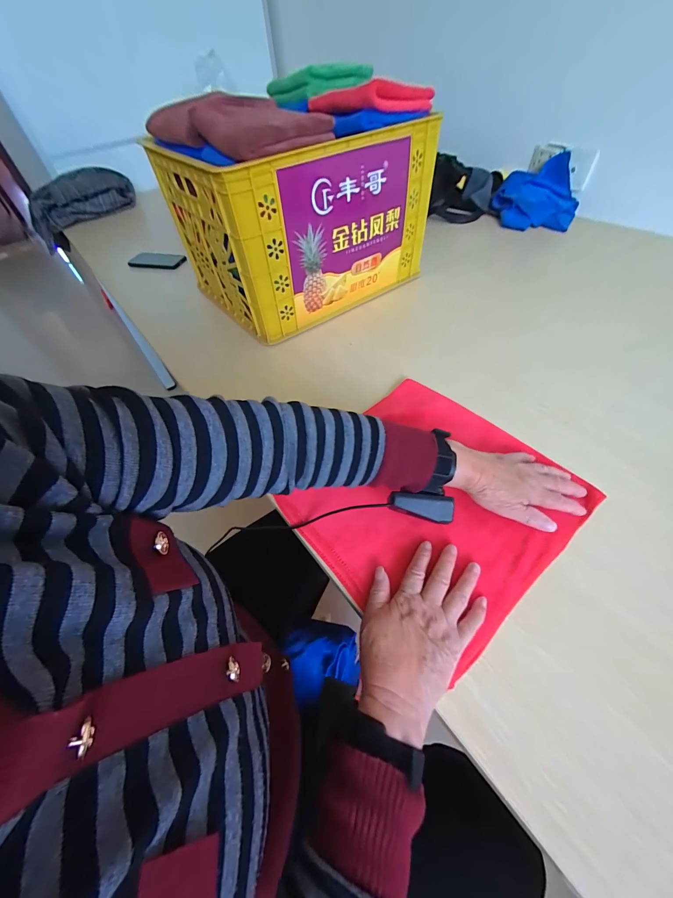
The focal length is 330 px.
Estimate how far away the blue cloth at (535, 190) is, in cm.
98.3
